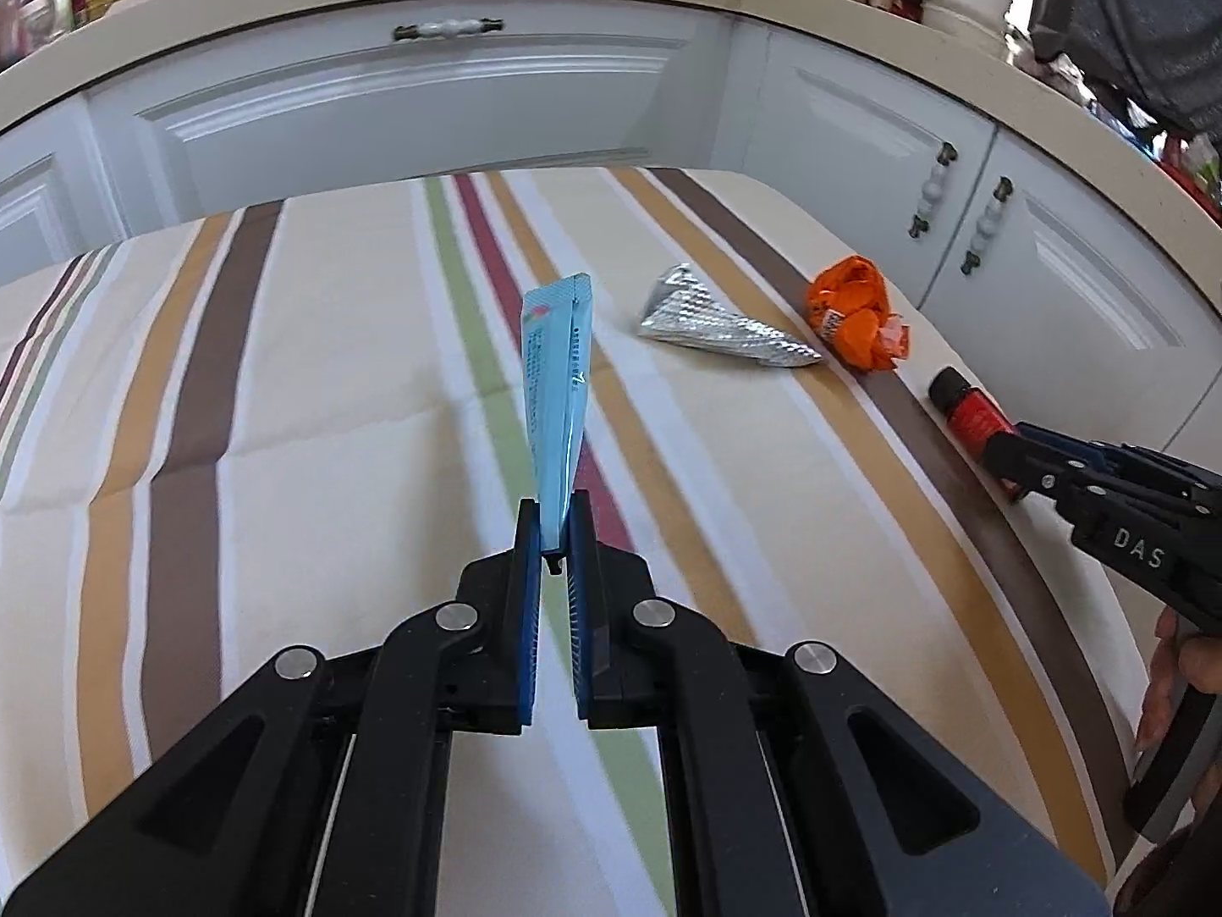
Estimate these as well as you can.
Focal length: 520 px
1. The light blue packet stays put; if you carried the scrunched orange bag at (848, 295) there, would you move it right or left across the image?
left
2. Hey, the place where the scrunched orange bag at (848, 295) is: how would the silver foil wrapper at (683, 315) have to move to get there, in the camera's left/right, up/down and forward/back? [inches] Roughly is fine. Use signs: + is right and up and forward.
+3, +0, +0
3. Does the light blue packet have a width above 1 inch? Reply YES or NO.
NO.
